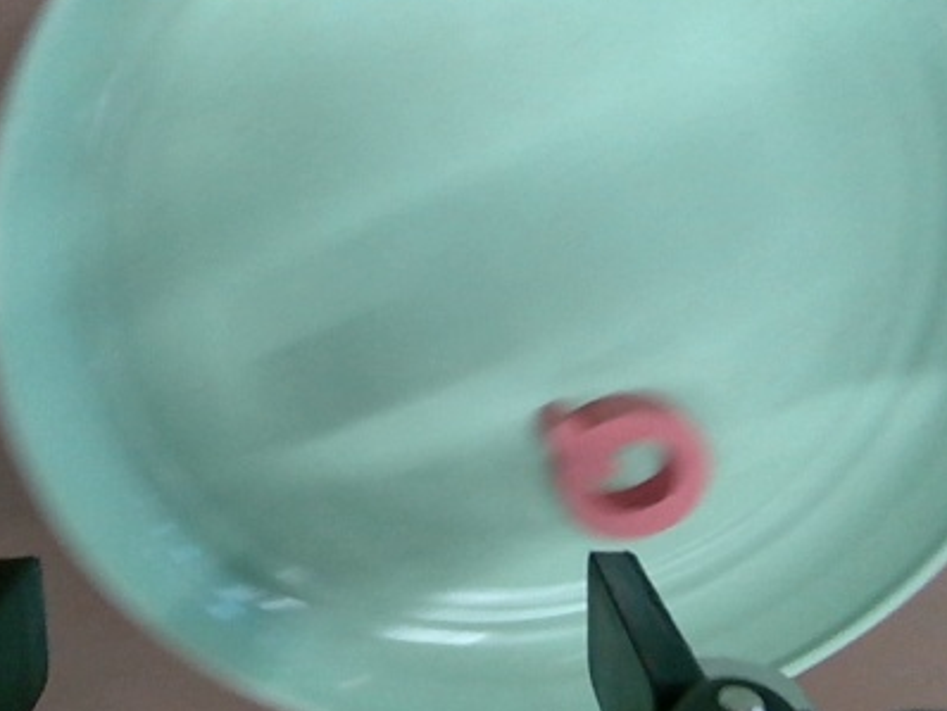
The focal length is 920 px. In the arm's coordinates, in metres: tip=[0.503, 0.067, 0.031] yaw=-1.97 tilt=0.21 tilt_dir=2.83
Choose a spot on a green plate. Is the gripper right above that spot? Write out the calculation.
Green plate: at (579, 41)
Spot straight below the gripper: (321, 469)
Error right in the image ~ 0.049 m
Error up in the image ~ 0.089 m
Image right, in the arm's axes = (cos(yaw), sin(yaw)) = (cos(-1.97), sin(-1.97)) = (-0.389, -0.921)
Image up, in the arm's axes = (-sin(yaw), cos(yaw)) = (0.921, -0.389)
Move = error right * image right + error up * image up = 0.049 * (-0.389, -0.921) + 0.089 * (0.921, -0.389) = (0.063, -0.080) m
New position = tip + move = (0.503, 0.067) + (0.063, -0.080) = (0.566, -0.013) m
Distance to move = sqrt(0.063**2 + (-0.080)**2) = 0.102 m
Lined up (within 0.02 m)? 0.102 >= 0.02, so no
